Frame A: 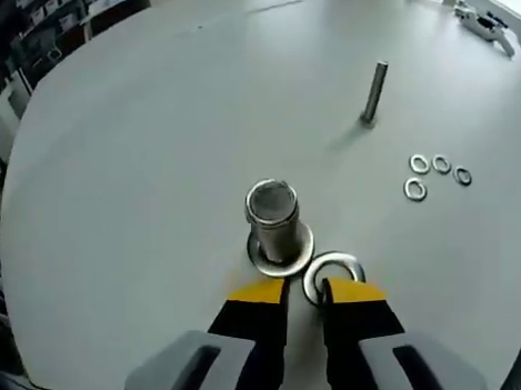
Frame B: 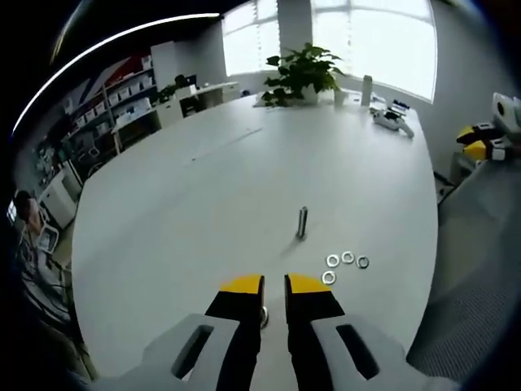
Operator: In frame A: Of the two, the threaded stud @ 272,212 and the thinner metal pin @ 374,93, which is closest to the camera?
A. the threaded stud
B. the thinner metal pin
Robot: A.
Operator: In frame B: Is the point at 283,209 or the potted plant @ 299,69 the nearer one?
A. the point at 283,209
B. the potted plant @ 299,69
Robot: A.
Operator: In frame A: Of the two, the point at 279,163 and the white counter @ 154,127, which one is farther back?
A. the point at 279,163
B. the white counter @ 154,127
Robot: B.
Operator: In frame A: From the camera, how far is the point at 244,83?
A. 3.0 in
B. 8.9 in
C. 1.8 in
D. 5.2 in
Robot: B.
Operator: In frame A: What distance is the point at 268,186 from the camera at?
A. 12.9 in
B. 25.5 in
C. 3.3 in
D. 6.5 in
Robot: C.
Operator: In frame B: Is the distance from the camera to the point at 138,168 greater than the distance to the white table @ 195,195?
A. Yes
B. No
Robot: A.
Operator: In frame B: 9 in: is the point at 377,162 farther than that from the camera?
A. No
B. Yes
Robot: B.
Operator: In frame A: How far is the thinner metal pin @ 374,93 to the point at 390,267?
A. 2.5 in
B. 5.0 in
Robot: B.
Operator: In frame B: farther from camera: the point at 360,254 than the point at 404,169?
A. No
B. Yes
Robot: A.
